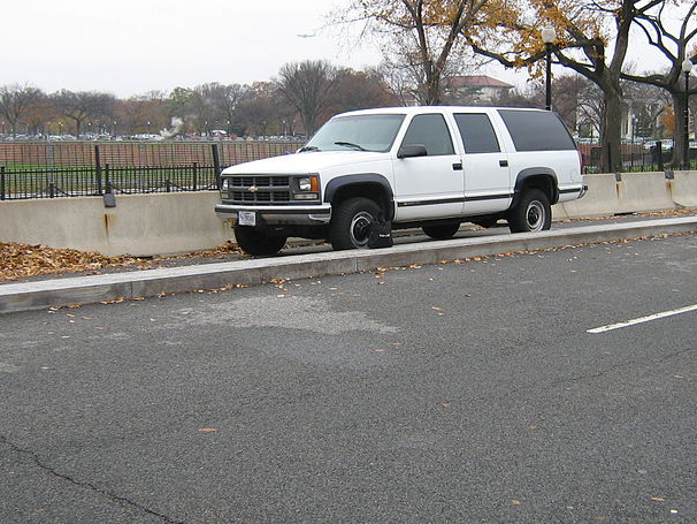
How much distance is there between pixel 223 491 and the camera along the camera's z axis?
4183 mm

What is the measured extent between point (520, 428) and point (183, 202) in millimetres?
9280

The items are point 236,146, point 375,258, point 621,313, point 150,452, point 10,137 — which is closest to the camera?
point 150,452

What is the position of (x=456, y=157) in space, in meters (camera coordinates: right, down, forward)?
(1.59, -1.55, 12.93)

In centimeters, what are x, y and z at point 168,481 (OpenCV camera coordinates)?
(-86, 105, 430)

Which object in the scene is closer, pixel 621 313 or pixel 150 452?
pixel 150 452

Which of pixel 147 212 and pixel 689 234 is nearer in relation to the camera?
pixel 147 212

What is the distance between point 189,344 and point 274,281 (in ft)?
10.4

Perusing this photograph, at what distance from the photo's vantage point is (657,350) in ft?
23.0

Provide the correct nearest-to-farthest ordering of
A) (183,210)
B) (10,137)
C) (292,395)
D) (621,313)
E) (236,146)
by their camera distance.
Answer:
(292,395) → (621,313) → (183,210) → (236,146) → (10,137)

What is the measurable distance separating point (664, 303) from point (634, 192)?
41.6 feet

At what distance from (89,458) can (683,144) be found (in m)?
36.1

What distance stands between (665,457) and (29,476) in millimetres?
3235

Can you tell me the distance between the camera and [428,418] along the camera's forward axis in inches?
208

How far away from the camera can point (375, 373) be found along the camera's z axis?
631cm

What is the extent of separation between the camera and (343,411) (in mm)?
5408

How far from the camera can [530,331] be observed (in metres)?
7.72

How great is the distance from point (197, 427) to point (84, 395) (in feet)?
3.44

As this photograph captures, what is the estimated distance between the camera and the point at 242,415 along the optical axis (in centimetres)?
534

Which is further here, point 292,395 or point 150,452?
point 292,395

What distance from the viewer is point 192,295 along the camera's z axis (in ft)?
31.1

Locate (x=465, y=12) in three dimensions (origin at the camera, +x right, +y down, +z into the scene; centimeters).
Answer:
(390, -833, 2907)

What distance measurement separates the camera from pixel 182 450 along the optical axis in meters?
4.74
